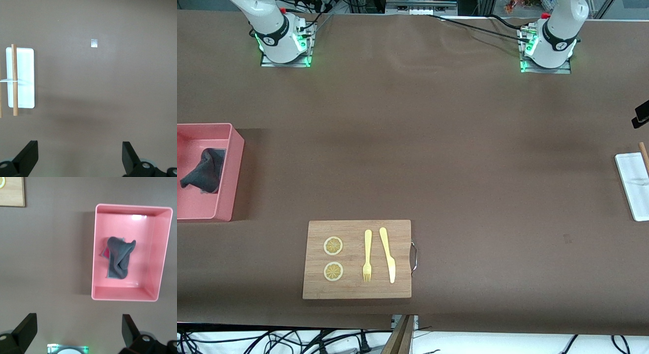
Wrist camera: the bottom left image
Relative to the gripper, is the bin near (161, 249) on the left? Answer yes or no.
no
How deep is the bin near (161, 249) relative to the fingertips, in the gripper's pointing direction? Use cm.
35.3 centimetres
